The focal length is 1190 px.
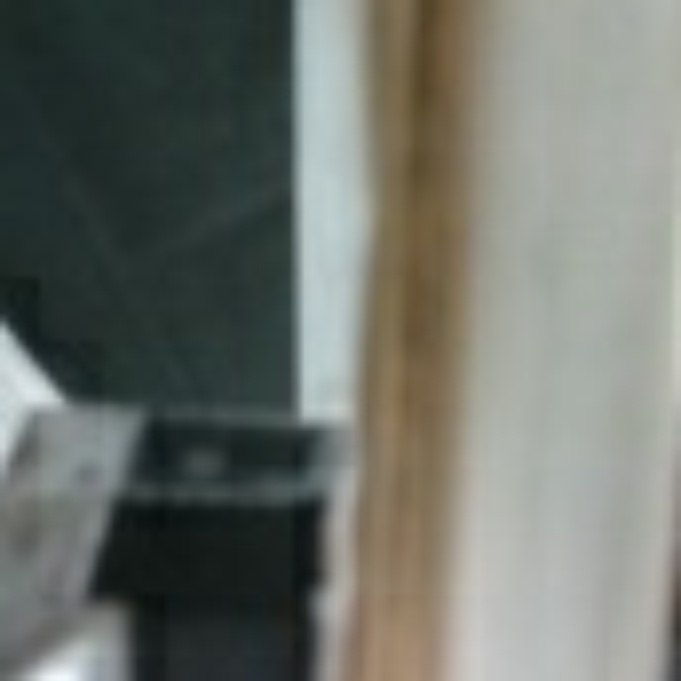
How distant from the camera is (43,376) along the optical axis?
1.446 ft

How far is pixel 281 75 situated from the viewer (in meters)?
0.526

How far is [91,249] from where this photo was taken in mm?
636

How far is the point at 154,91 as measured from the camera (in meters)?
0.563

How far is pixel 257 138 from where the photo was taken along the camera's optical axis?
0.549 m

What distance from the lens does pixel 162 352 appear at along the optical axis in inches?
25.63

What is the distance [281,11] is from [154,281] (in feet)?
0.572

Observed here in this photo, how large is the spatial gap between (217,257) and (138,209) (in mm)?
48

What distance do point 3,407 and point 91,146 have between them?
21.3cm

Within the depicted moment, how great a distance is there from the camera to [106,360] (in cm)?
67.4

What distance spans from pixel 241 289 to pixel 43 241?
0.403ft

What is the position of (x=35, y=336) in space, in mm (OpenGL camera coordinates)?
(-174, 2, -692)

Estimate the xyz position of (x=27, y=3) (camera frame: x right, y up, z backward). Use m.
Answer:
(-0.147, 0.159, -0.574)

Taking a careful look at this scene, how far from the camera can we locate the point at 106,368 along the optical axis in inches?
26.70

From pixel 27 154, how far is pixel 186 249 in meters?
0.098

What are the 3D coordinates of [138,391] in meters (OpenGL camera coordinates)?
(-0.113, -0.029, -0.676)

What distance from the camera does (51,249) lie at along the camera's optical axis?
2.132ft

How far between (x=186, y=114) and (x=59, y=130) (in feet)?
0.263
